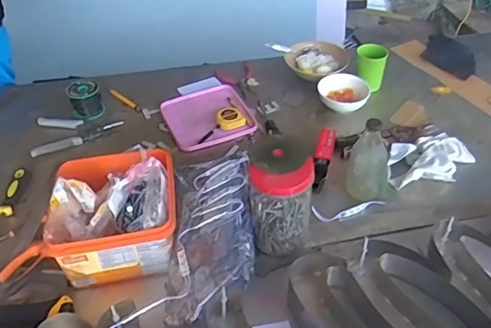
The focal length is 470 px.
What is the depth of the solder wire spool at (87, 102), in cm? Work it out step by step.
Edge pixels: (78, 79), (92, 119)
Physical size ≈ 9.9 cm
Apparent size = sqrt((92 - 78)^2 + (119 - 79)^2) = 42 px
Depth = focal length * physical size / apparent size = 470 * 9.9 / 42 = 110.8 cm
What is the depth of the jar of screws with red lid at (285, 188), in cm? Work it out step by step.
Edge pixels: (281, 135), (281, 257)
Physical size ≈ 20.5 cm
Apparent size = 257 - 135 = 122 px
Depth = focal length * physical size / apparent size = 470 * 20.5 / 122 = 79.0 cm
